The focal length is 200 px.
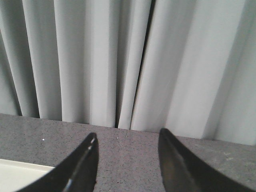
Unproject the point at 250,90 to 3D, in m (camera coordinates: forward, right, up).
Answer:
(0.587, 0.364, 0.004)

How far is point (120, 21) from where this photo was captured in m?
0.550

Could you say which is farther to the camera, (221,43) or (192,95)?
(192,95)

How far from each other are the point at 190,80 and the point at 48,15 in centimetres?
45.6

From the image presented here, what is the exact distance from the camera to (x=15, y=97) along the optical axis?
695 mm

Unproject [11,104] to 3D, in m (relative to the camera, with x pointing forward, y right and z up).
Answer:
(0.693, -0.402, -0.045)

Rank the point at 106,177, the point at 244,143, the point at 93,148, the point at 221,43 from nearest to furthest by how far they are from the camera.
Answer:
the point at 93,148, the point at 106,177, the point at 221,43, the point at 244,143

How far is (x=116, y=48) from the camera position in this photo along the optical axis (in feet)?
1.859

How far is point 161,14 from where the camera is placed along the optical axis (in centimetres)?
50.6

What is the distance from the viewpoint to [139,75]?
598mm

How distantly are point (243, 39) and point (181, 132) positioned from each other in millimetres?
340

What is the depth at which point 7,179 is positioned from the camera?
461 mm

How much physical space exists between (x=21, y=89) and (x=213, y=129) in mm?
653

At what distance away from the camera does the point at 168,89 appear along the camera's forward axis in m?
0.633

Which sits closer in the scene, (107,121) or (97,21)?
(97,21)

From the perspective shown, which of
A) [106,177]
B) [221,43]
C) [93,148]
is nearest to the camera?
[93,148]

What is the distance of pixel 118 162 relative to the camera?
20.97 inches

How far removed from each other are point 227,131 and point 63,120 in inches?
22.05

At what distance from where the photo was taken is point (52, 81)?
663 millimetres

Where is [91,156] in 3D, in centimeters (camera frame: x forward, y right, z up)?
(9.3, -1.7, -3.1)

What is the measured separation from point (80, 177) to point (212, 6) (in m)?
0.550

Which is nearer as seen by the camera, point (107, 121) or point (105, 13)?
point (105, 13)

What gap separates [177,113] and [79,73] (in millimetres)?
350
